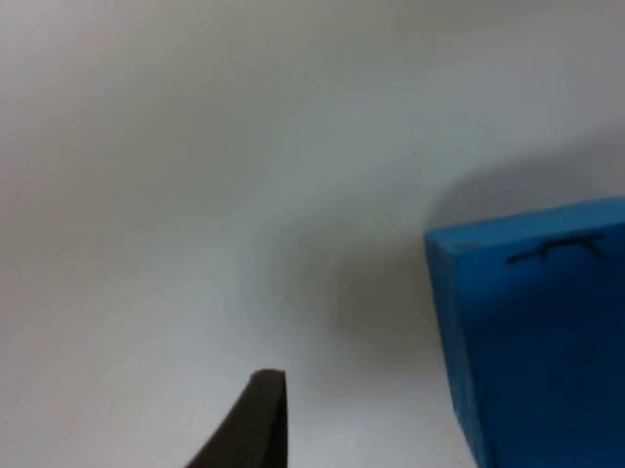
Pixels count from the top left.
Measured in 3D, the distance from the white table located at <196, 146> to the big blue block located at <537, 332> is 0.101 m.
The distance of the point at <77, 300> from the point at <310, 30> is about 0.100 m.
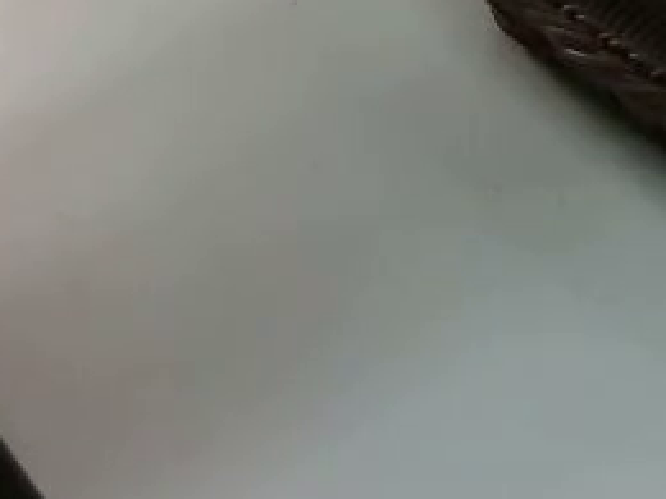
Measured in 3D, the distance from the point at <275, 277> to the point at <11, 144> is 0.128 m.
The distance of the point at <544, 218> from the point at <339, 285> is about 0.074 m.
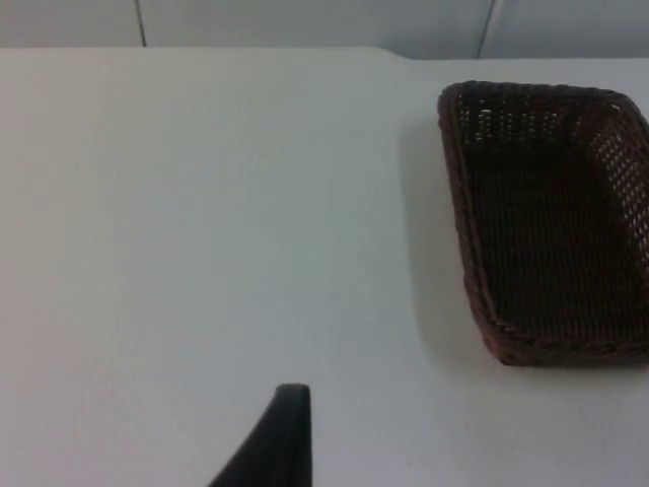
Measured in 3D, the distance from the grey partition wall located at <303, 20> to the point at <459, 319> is 0.394 m.
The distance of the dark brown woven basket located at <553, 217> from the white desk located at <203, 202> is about 0.317 m.
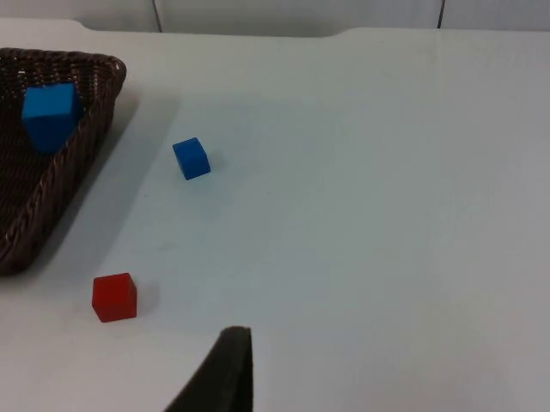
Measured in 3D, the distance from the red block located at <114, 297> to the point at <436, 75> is 0.458 m.
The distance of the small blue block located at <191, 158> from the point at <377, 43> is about 0.322 m.
